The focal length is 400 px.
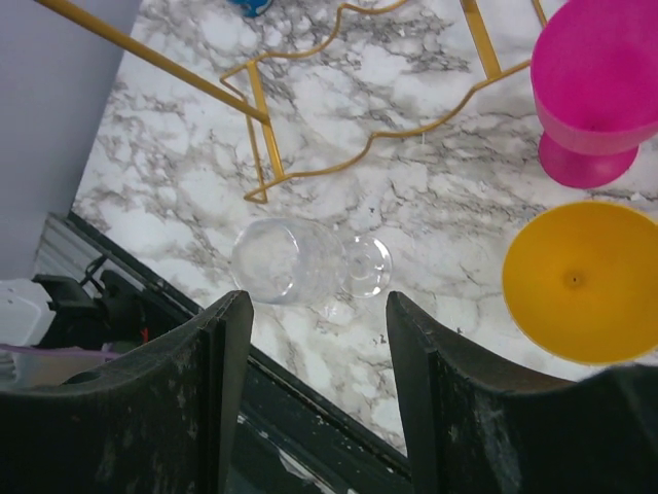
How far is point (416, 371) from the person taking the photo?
95mm

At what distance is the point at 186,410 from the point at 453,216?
0.355m

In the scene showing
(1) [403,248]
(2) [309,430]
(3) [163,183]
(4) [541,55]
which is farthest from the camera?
(3) [163,183]

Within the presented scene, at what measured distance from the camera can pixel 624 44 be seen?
24.2 centimetres

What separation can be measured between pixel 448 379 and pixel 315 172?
16.07 inches

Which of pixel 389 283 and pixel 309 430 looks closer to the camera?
pixel 389 283

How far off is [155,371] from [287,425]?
0.434 m

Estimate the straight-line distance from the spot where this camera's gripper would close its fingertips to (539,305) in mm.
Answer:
158

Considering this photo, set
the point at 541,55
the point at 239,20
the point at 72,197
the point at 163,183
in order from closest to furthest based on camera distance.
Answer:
1. the point at 541,55
2. the point at 239,20
3. the point at 163,183
4. the point at 72,197

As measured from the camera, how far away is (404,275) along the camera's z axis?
16.44 inches

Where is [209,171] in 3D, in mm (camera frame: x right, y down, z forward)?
(-168, -107, 550)

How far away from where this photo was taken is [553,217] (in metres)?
0.219

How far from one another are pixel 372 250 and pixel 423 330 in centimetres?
33.6

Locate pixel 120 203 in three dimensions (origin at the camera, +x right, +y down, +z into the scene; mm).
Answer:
(-334, -74, 633)

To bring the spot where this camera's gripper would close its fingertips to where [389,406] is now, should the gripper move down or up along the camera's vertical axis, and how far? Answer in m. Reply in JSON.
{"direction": "down", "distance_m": 0.142}

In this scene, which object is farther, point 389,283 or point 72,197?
point 72,197

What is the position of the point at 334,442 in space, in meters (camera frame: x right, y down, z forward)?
(0.003, 0.211, 0.441)

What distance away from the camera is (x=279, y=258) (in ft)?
0.892

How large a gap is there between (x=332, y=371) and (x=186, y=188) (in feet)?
1.066

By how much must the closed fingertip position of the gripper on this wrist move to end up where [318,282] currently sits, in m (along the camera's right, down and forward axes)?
(-0.004, 0.004, 0.148)

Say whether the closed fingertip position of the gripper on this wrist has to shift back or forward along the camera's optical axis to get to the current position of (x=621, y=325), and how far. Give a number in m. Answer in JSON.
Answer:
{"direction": "forward", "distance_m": 0.072}

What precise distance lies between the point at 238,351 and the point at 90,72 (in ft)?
2.403

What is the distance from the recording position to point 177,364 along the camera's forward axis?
0.082 meters

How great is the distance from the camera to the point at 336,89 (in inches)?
18.43

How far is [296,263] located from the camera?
268 mm

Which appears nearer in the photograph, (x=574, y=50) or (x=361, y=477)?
(x=574, y=50)

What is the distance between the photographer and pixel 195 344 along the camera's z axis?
9.4 centimetres
